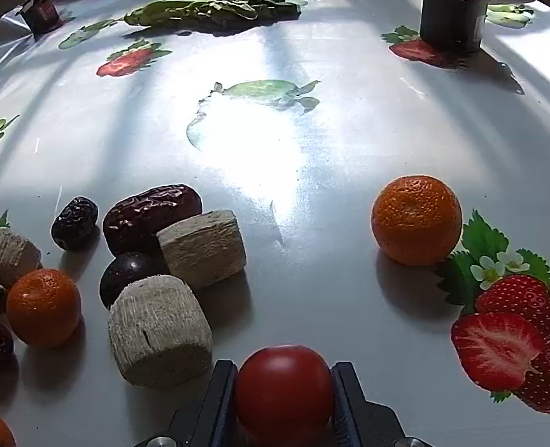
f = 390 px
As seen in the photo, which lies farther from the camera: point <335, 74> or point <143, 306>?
That would be point <335, 74>.
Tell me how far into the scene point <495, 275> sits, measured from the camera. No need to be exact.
That's 6 inches.
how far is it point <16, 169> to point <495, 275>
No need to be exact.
Roughly 12 inches.
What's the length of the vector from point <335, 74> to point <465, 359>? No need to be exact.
About 8 inches, straight-line.
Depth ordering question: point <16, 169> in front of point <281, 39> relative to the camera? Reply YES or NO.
YES
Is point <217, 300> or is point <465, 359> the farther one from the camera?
Point <217, 300> lies farther out.
